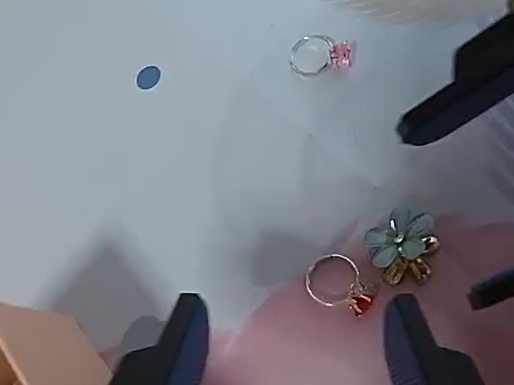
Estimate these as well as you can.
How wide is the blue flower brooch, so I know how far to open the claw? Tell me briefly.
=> 2 cm
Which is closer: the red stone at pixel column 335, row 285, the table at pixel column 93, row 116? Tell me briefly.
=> That would be the red stone.
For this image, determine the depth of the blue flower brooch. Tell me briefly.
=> 15 cm from the camera.
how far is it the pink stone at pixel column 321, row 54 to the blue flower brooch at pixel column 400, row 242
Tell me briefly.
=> About 7 cm apart.
